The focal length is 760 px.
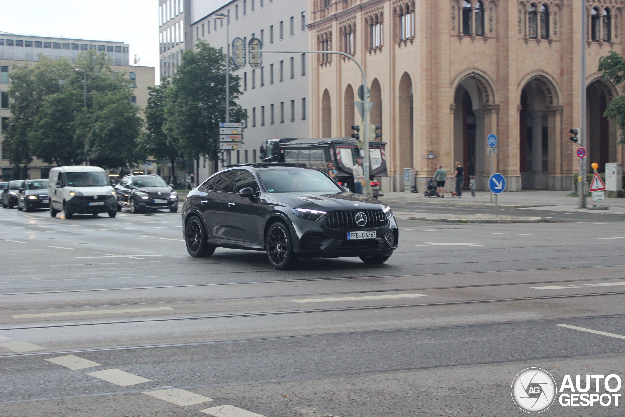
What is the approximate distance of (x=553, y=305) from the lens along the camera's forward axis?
25.8 ft

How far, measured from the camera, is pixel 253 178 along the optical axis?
11992 mm

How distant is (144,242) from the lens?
1702cm

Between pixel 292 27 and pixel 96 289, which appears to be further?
pixel 292 27

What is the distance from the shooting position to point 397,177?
49.9m

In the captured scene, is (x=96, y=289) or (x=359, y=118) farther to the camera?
(x=359, y=118)

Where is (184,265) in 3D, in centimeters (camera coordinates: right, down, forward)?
(-202, 90, 1204)

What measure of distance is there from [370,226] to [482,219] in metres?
12.9

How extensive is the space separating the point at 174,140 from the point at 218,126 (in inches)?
179

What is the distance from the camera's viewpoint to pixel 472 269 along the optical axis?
1102cm

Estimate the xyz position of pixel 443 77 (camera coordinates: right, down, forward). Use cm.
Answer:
(804, -799, 4644)

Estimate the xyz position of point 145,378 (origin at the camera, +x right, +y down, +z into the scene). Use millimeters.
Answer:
(-1109, 1127, 5043)

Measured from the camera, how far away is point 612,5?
5056 centimetres

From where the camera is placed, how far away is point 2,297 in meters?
8.86

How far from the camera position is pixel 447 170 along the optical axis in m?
46.9

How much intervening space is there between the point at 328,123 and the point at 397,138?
1288 cm

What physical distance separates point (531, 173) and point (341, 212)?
45.8m

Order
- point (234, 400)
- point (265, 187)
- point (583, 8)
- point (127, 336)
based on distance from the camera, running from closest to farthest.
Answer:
point (234, 400)
point (127, 336)
point (265, 187)
point (583, 8)

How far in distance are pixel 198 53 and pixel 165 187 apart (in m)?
34.7

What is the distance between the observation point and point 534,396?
180 inches

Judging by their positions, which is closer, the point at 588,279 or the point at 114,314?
the point at 114,314

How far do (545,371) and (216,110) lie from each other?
61785mm

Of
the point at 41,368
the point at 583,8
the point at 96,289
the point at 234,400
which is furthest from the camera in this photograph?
the point at 583,8
